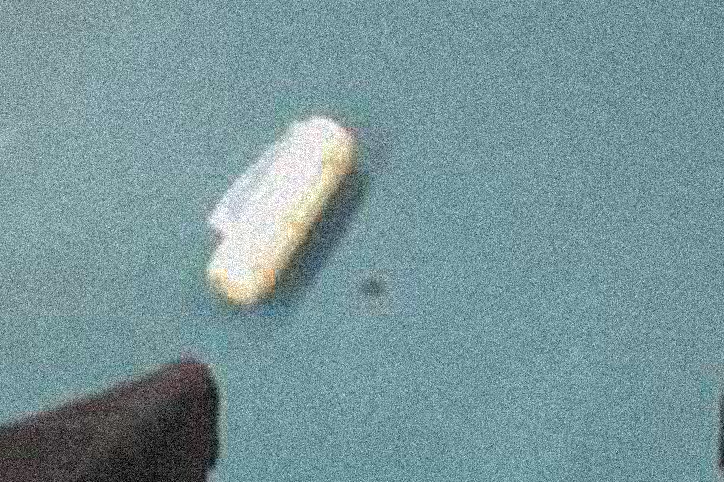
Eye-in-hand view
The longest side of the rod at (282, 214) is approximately 2.7 centimetres.
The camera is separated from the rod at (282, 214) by 24.0 centimetres.
